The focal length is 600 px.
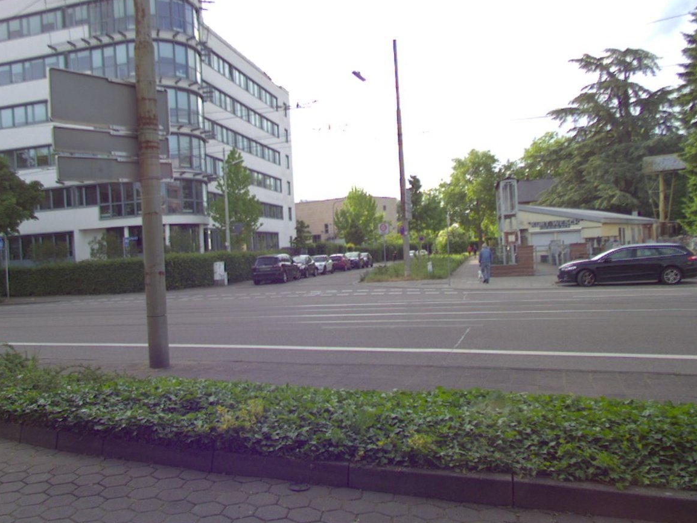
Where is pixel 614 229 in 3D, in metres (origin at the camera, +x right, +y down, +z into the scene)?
(18.59, -2.21, 45.23)

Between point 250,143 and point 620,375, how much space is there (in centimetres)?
5610

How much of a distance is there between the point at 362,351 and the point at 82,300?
2361 centimetres

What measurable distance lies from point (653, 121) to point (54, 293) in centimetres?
7483

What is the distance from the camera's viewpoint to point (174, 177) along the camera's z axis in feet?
31.8

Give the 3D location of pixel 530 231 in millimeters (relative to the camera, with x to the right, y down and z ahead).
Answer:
(12832, -2104, 44841)

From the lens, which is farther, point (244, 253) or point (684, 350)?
point (244, 253)

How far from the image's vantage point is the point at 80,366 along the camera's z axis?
1000cm

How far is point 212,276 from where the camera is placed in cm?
3364

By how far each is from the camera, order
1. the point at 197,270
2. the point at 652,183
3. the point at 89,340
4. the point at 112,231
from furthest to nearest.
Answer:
the point at 652,183 > the point at 112,231 > the point at 197,270 > the point at 89,340

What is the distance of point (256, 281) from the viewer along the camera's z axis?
1332 inches

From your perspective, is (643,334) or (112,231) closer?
(643,334)

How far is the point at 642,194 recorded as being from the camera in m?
70.7

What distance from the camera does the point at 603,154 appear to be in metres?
74.9

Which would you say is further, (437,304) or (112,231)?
(112,231)

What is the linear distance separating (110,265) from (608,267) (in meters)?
23.6

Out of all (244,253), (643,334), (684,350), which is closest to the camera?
(684,350)

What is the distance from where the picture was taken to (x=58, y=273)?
3180 cm

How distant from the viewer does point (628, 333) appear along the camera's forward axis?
37.6 feet

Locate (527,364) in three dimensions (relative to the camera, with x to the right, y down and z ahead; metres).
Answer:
(2.60, 1.48, 9.25)

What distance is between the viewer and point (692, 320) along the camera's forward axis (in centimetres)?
1266

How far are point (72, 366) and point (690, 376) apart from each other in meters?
9.03

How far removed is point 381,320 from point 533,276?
16.2 metres
